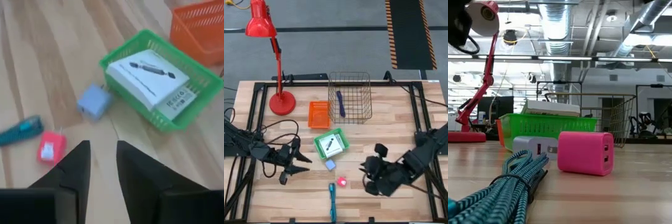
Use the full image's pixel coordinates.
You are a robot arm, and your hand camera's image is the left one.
the lavender block at pixel 94,101 z-depth = 31 centimetres
gripper opening for the lavender block at pixel 94,101 = 4 centimetres
depth to the white card pack at pixel 148,76 = 28 centimetres
